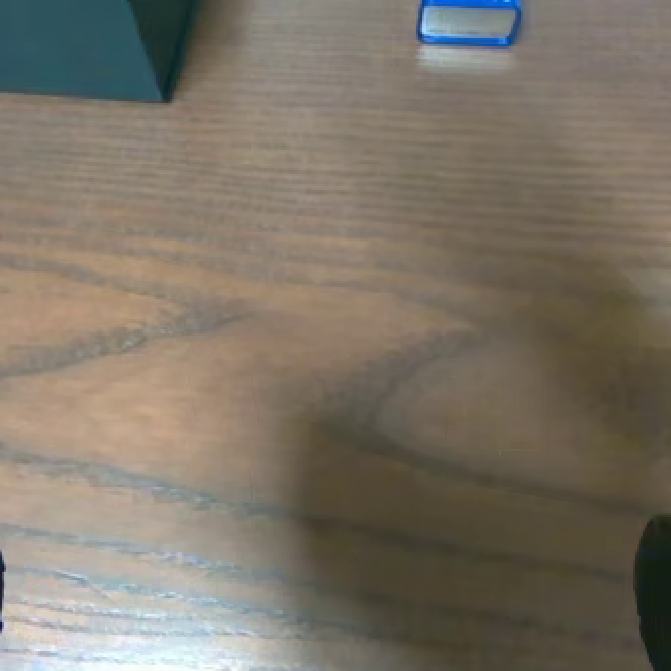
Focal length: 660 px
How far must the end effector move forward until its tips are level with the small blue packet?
20.7cm
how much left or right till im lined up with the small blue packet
6.0cm to the right
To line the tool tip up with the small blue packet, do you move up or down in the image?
Up
